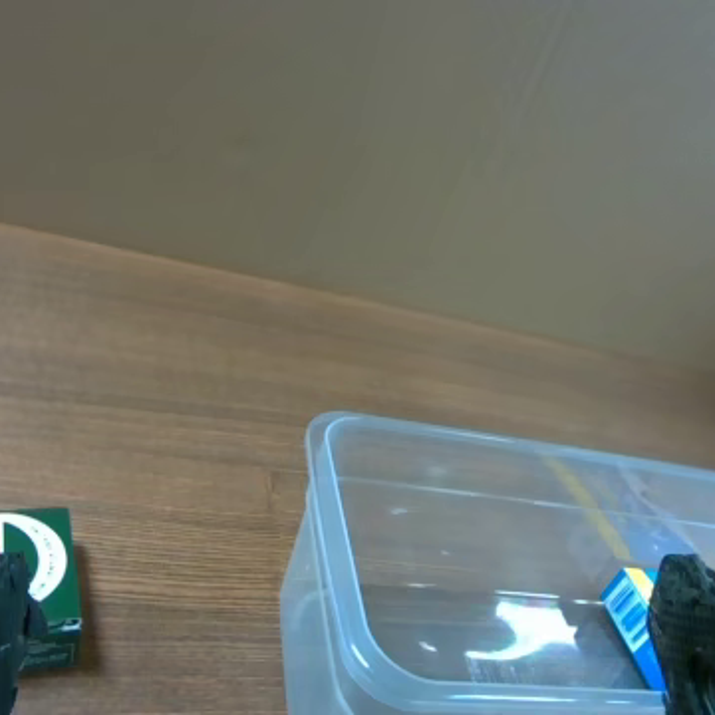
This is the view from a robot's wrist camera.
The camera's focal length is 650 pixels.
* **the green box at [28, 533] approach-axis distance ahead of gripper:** 13.5 centimetres
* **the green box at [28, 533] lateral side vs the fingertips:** left
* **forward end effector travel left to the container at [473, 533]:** 18.7 centimetres
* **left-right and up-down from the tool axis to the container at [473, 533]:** right: 6.6 centimetres, down: 15.4 centimetres
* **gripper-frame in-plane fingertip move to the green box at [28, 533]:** left: 13.1 centimetres, down: 11.0 centimetres
